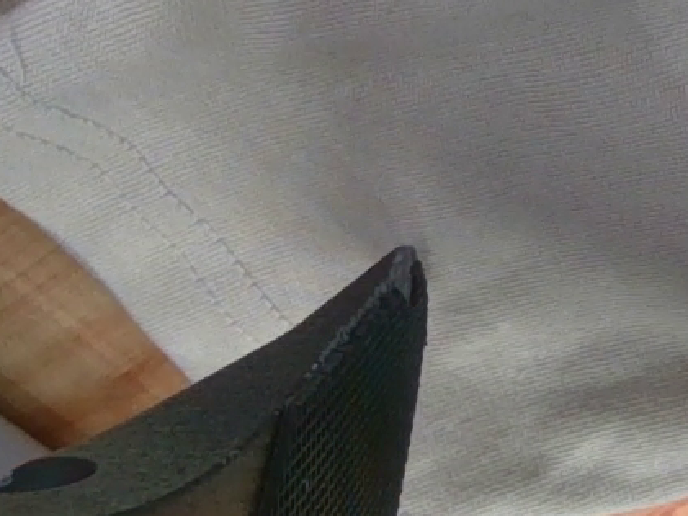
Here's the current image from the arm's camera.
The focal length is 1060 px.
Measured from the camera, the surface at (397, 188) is 15 cm away.
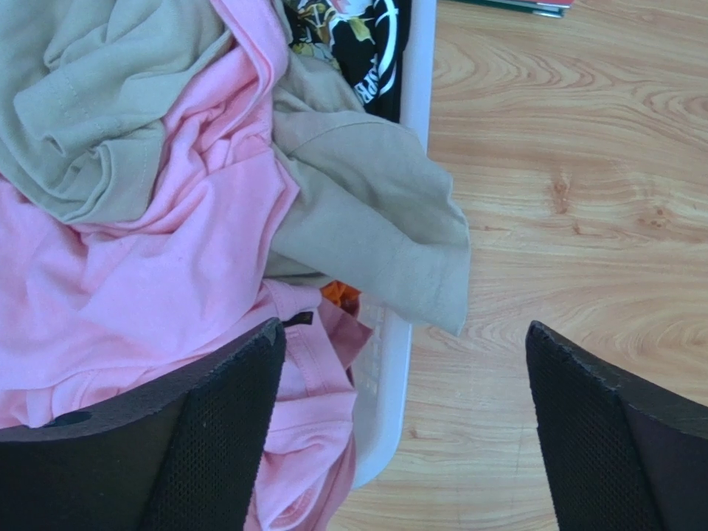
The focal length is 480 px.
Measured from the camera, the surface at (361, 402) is 27 cm away.
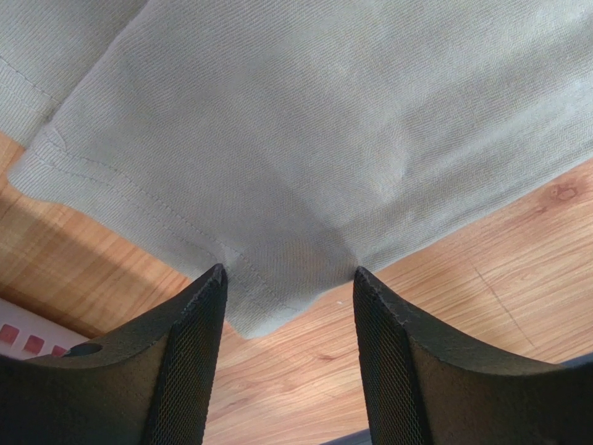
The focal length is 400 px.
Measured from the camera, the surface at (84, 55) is 11 cm away.
